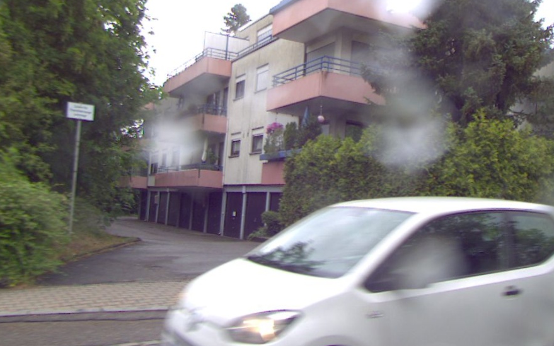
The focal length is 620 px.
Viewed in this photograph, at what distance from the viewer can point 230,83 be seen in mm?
31698

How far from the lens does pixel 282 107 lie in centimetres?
2379

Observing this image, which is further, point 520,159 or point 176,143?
point 176,143

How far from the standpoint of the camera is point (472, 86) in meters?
13.9

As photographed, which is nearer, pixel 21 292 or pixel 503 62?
pixel 21 292

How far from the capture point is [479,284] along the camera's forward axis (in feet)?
14.1

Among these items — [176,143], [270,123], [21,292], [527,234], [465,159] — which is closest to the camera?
[527,234]

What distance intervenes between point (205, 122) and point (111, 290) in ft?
78.3

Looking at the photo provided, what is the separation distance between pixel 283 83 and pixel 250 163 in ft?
21.5

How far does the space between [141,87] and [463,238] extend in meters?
13.8

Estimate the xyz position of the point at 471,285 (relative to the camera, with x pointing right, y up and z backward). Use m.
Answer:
(1.36, -0.76, -4.27)

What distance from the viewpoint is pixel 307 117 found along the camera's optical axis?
1995 cm

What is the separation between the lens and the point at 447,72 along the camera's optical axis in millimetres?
14707

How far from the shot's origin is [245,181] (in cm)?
2902

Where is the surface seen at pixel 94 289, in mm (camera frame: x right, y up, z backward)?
(-2368, -1457, -8145)

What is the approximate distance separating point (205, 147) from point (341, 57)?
15671 millimetres

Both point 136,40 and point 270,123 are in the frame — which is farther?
point 270,123

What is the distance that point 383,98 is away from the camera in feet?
60.0

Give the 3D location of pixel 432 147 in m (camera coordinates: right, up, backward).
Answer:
(3.13, 0.49, -12.37)

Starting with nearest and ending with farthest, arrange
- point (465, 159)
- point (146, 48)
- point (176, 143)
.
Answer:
point (465, 159) < point (146, 48) < point (176, 143)

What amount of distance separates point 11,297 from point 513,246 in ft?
19.3

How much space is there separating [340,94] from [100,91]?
9151mm

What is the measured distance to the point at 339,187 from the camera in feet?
48.4
